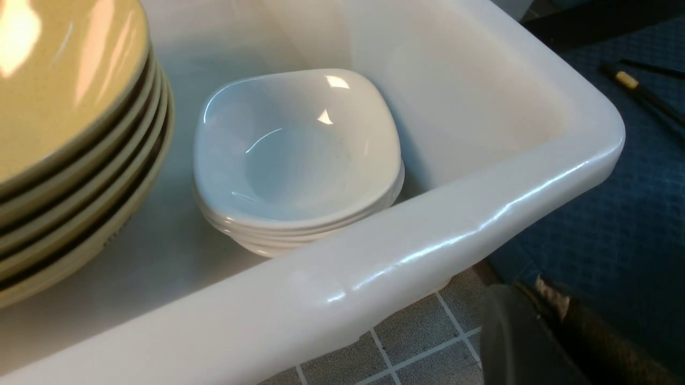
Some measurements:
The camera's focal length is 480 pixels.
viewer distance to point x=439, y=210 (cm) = 16.7
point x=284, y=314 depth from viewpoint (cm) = 14.5
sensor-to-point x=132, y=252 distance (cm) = 31.7
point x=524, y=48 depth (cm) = 21.6
